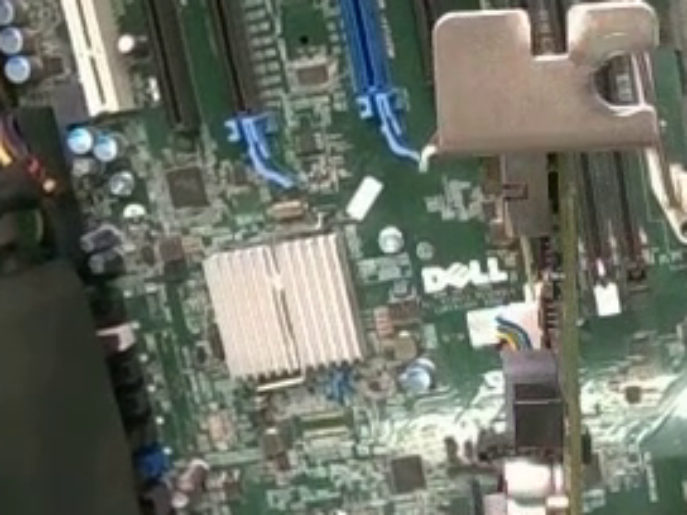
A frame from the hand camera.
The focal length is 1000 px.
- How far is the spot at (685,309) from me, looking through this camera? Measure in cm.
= 30.4
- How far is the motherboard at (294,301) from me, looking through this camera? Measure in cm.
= 31.8
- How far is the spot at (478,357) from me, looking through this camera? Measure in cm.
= 32.0
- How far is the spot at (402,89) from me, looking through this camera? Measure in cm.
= 30.6
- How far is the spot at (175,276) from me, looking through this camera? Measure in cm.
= 33.3
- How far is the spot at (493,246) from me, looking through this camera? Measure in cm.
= 31.2
